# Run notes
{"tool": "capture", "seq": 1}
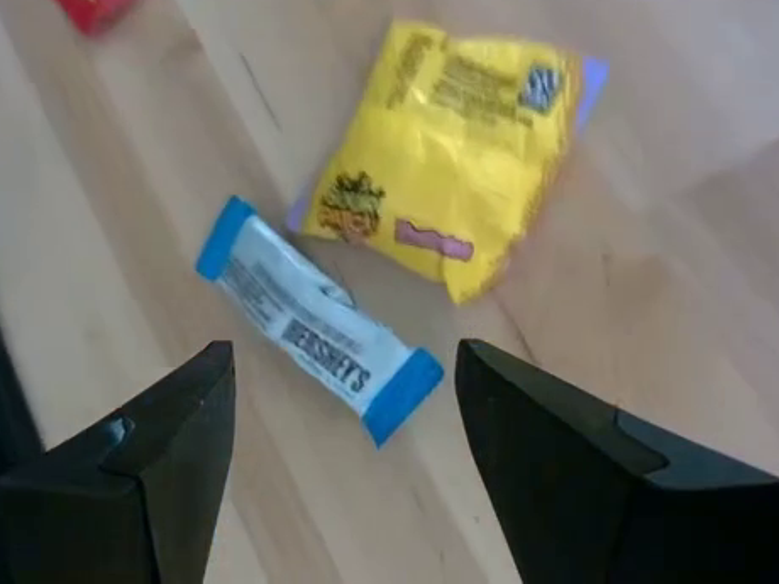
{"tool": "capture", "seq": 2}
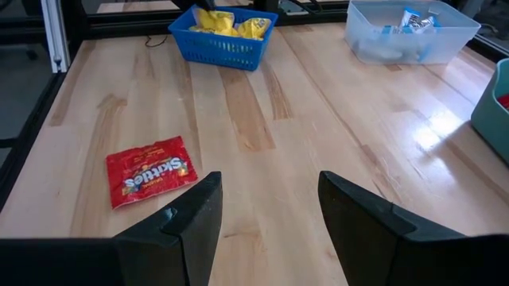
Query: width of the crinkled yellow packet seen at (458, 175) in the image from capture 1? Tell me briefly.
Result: 2.3 inches wide.
